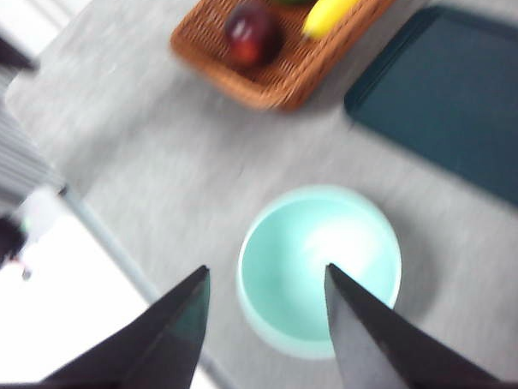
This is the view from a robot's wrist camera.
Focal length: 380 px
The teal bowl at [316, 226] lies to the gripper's right.
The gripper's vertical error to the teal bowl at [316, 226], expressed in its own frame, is 8.2 cm down.
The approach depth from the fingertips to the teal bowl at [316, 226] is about 19.2 cm.
